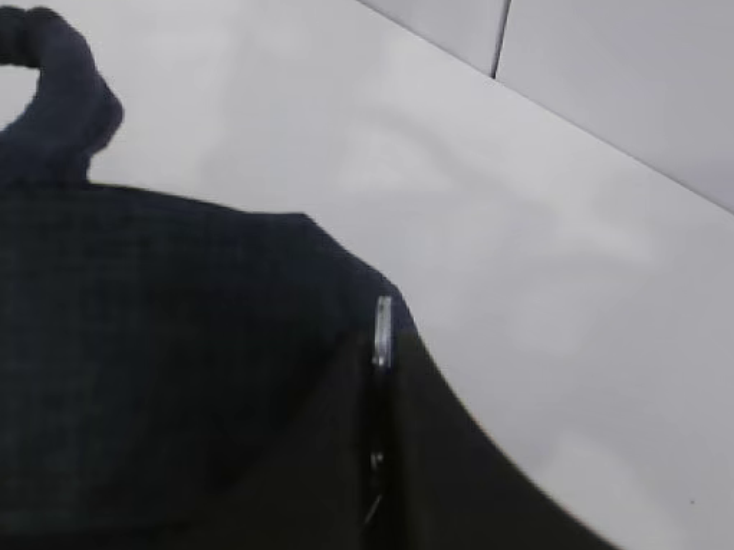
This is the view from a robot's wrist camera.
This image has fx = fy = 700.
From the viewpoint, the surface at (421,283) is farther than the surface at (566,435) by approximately 1.8 inches.
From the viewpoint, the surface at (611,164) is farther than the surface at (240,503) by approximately 12.5 inches.
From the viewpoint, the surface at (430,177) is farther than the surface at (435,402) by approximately 11.6 inches.
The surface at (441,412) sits 3.7 inches from the camera.
